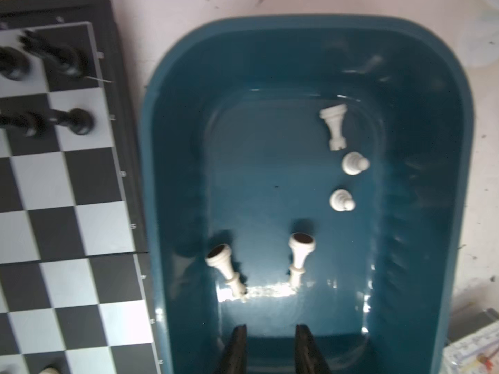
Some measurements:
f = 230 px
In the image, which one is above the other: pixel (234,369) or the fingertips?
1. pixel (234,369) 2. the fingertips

2.

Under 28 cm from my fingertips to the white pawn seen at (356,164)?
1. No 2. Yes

2.

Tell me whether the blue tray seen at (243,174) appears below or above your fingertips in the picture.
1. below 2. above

2.

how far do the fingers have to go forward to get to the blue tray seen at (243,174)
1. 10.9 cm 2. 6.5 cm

1.

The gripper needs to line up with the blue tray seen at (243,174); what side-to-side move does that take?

1.8 cm to the left

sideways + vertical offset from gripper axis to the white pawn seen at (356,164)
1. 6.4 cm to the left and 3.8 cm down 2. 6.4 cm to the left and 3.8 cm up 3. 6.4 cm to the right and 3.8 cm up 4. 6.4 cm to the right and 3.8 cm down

3.

